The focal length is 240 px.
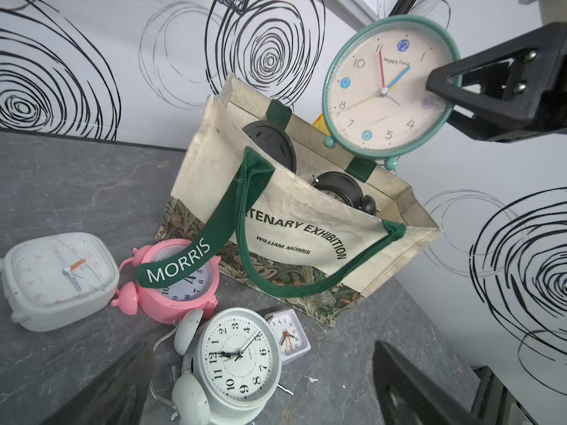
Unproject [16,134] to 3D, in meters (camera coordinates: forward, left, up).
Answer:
(0.358, 0.445, 0.123)

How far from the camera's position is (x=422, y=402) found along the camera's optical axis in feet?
0.227

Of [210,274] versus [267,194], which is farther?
[210,274]

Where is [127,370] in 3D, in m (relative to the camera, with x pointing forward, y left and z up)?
(0.072, 0.050, -0.048)

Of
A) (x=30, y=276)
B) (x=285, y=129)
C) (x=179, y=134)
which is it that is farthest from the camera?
(x=179, y=134)

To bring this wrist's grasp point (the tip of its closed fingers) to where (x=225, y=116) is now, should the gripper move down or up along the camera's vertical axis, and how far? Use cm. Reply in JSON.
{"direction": "up", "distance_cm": 14.6}

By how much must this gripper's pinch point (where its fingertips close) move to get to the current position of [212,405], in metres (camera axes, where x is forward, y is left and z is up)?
(0.135, 0.063, -0.129)

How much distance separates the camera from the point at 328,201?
25.3 centimetres

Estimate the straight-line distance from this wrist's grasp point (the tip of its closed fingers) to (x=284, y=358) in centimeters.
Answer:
25.8

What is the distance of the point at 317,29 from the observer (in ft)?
1.981

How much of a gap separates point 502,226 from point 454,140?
0.211 metres

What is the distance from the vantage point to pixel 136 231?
0.357m

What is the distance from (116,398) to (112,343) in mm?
247

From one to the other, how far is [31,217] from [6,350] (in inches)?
6.48

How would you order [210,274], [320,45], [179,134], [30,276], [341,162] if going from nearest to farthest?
[30,276]
[210,274]
[341,162]
[179,134]
[320,45]

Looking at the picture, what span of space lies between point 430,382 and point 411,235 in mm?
264

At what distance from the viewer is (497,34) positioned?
0.565 meters

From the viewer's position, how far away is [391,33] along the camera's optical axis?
0.244 metres

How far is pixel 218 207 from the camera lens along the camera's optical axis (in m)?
0.283

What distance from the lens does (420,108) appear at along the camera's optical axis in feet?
0.799

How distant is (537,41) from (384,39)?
0.111 meters

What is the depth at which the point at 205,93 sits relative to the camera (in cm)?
55.4

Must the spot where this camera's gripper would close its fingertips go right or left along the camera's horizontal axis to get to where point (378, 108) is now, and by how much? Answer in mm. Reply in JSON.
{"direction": "right", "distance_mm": 105}

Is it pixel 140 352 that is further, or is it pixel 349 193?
pixel 349 193

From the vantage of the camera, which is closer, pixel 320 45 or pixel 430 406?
pixel 430 406

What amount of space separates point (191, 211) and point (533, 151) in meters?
0.677

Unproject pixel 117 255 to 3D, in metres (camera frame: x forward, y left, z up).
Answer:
(0.317, 0.236, -0.057)
